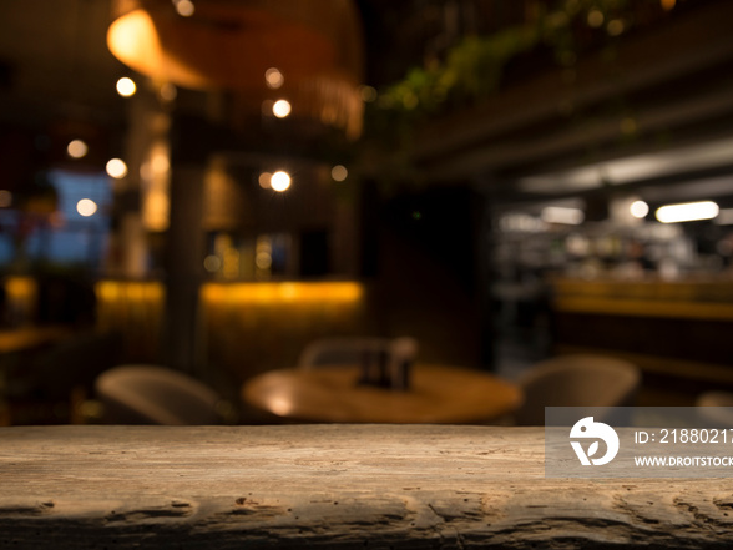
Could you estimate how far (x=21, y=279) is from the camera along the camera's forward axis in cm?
588

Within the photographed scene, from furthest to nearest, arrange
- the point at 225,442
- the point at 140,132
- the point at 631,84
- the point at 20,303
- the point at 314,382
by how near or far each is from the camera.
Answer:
the point at 140,132 > the point at 20,303 > the point at 631,84 > the point at 314,382 > the point at 225,442

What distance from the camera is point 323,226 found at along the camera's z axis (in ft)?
21.4

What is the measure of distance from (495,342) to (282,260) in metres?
3.20

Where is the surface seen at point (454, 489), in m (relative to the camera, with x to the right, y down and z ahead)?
(0.11, 0.27, 0.61)

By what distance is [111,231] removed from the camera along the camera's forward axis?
8.46m

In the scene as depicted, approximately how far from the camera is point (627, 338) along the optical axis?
5415mm

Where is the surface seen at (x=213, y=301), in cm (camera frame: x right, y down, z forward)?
(-158, 27, 493)

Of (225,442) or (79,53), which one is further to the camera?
(79,53)

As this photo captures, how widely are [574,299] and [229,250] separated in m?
4.44

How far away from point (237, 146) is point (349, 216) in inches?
71.9

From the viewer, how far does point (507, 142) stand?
16.3ft

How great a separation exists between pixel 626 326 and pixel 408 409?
4.44 m

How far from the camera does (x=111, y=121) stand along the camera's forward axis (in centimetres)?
692

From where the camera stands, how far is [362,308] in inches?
233

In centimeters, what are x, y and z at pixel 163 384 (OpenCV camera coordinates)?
(-95, 51, 222)

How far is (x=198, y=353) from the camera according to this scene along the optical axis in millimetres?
4727

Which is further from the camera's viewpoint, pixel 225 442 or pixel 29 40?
pixel 29 40

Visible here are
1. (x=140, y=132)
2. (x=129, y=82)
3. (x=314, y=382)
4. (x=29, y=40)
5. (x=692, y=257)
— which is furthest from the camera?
(x=692, y=257)

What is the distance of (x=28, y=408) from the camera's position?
400 centimetres

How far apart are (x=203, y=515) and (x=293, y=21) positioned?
1.20 meters

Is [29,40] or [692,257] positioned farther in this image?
[692,257]

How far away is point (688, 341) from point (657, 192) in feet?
13.8
